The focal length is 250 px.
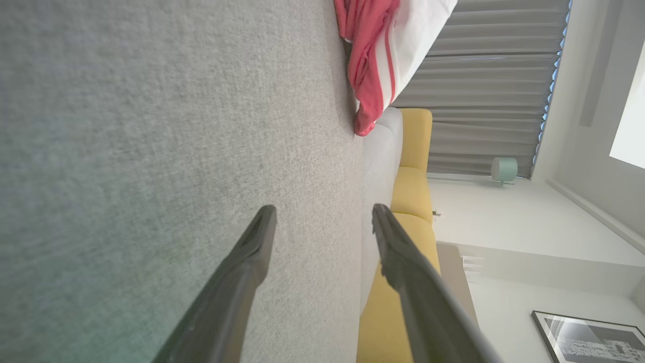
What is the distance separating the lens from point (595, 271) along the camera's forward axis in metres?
1.684

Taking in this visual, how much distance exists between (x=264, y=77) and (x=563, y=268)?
2509 mm

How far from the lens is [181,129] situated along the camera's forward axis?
0.089 metres

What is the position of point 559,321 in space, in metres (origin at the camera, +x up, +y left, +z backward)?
(-0.829, -1.518, -1.494)

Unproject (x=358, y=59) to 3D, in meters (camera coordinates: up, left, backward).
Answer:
(0.123, -0.033, -0.226)

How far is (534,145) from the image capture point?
315.0 cm

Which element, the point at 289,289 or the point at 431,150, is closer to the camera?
the point at 289,289

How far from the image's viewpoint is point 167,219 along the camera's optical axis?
0.089 m

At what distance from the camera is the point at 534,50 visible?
2789 mm

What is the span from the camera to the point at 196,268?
102 millimetres

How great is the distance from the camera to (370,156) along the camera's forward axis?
2.922 feet

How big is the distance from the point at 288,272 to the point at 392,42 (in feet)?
0.675

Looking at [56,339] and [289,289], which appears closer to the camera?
[56,339]

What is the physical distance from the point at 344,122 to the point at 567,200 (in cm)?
362.9

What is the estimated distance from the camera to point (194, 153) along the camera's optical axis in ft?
0.311

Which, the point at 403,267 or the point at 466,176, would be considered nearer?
the point at 403,267

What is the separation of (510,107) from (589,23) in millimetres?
1130

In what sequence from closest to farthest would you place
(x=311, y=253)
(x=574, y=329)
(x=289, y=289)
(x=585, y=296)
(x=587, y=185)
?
(x=289, y=289), (x=311, y=253), (x=574, y=329), (x=585, y=296), (x=587, y=185)

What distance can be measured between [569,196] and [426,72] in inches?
88.45

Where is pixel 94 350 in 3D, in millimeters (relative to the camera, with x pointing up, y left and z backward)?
(-50, 73, -74)

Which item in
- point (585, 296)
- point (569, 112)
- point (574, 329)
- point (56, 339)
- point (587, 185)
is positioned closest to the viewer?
point (56, 339)

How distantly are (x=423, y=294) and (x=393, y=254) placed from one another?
0.017 m

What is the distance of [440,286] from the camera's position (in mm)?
66
